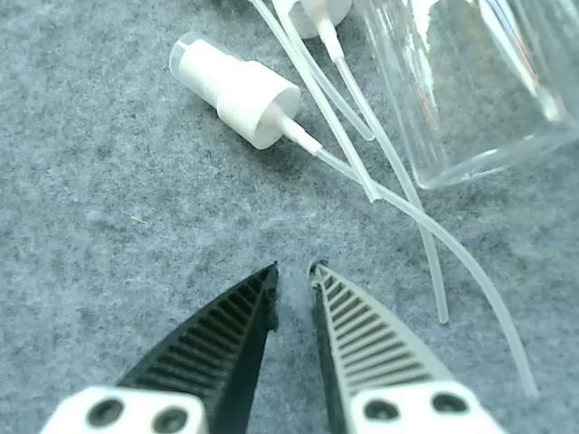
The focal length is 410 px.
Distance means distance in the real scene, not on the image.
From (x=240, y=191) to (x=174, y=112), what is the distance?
0.039 metres

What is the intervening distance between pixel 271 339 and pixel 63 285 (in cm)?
8.1

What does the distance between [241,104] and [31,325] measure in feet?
0.382

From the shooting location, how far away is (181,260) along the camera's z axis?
5.72 inches

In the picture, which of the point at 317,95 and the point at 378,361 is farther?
the point at 317,95

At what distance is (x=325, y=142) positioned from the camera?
0.455 feet

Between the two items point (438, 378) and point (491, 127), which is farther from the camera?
point (491, 127)

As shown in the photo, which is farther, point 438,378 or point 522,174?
point 522,174

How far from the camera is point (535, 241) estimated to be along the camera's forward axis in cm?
12.5

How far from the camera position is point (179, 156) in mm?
148

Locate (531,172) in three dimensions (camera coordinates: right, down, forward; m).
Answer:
(0.075, -0.013, 0.126)

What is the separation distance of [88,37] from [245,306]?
12.3 cm

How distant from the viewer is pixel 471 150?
0.130 metres

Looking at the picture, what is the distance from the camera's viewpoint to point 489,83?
0.130m

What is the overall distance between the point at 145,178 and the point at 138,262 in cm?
3.1

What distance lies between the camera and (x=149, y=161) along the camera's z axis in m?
0.150

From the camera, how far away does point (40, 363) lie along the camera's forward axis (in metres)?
0.153

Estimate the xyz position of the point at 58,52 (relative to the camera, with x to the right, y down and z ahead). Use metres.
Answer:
(-0.091, -0.064, 0.161)

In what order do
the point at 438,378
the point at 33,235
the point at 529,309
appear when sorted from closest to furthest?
1. the point at 438,378
2. the point at 529,309
3. the point at 33,235

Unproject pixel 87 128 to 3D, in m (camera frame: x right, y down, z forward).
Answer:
(-0.077, -0.033, 0.156)

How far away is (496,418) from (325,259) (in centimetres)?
7.0

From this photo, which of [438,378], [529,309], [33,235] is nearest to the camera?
[438,378]

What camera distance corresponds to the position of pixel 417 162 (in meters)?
0.133
